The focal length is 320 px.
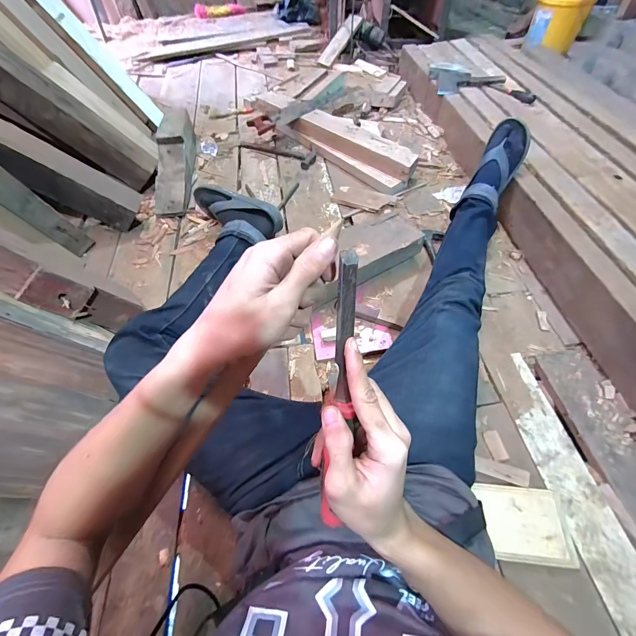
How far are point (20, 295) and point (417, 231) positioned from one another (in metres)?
0.88

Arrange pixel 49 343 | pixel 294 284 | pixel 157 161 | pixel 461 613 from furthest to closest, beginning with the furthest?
pixel 157 161 > pixel 49 343 > pixel 461 613 > pixel 294 284

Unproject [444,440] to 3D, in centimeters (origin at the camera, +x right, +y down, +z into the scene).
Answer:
(18.5, 17.8, 45.9)

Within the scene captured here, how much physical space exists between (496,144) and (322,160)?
0.62 metres

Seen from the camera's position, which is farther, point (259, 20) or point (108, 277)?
point (259, 20)

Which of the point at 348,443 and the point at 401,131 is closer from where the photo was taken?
the point at 348,443

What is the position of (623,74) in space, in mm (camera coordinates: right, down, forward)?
(1501, -1195, 1548)

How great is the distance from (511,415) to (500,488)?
162 millimetres

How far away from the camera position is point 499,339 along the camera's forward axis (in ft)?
2.48

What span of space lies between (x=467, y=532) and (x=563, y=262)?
2.266ft

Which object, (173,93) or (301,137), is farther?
(173,93)

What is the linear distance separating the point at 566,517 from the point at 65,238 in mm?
1369

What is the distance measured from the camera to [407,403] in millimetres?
494

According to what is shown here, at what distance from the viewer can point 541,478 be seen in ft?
1.90

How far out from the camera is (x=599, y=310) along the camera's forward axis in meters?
0.69

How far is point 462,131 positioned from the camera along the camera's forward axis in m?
1.15

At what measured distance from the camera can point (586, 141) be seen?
1.03 meters

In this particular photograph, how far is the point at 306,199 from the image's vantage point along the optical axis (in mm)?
1112

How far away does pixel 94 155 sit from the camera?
1.12m

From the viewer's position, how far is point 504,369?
0.71 metres

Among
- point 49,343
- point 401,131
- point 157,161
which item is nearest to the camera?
point 49,343

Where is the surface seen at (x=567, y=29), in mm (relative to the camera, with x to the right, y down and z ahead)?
(1431, -1658, 1811)

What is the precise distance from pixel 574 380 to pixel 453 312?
1.140ft
